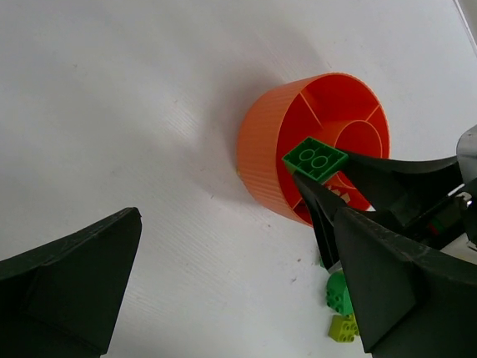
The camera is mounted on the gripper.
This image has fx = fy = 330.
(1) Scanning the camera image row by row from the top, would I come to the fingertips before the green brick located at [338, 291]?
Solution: yes
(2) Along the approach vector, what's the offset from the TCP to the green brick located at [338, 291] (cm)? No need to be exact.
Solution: 8cm
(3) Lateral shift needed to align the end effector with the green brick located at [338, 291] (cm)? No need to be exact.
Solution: right: 13cm
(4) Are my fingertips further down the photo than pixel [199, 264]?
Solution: no
